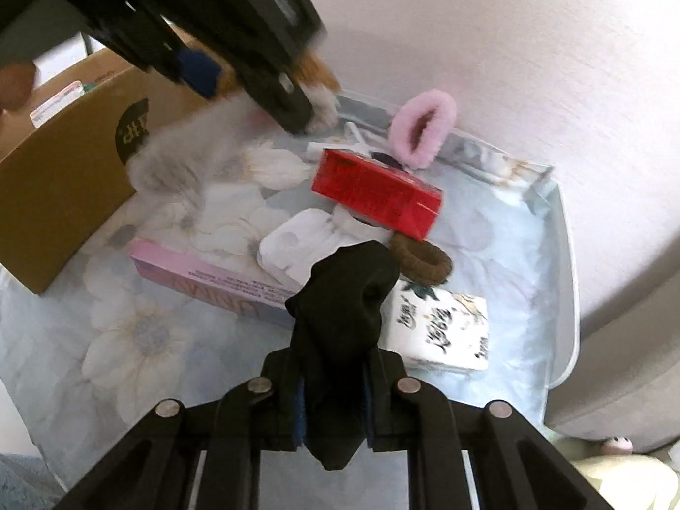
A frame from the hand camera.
**How long is the red carton located at (381,193) physically? (in m) Digits only.**
0.08

**Does the red carton located at (381,193) stretch wider than 0.02 m?**
Yes

**I'd like the distance from the camera to the floral sheet located at (86,355). (in m) Digits only.**
0.14

**How far off is the red carton located at (381,193) from whoever took this picture? (in m) Digits only.**
0.19

